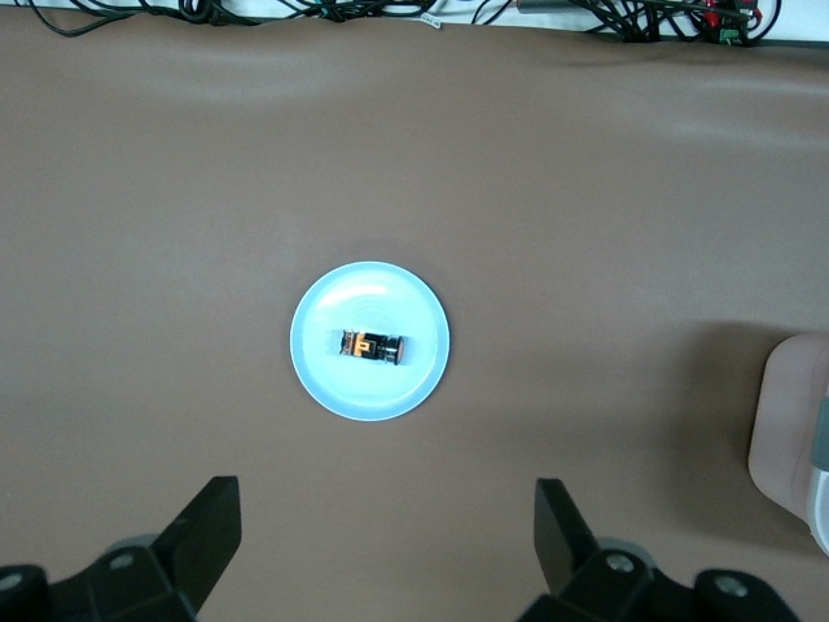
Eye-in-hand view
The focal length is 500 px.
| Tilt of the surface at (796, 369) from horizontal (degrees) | 82 |
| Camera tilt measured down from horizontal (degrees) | 87 |
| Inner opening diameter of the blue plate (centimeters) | 17.2 |
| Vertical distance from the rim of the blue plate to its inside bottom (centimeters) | 1.1 |
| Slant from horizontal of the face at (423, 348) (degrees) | 6 |
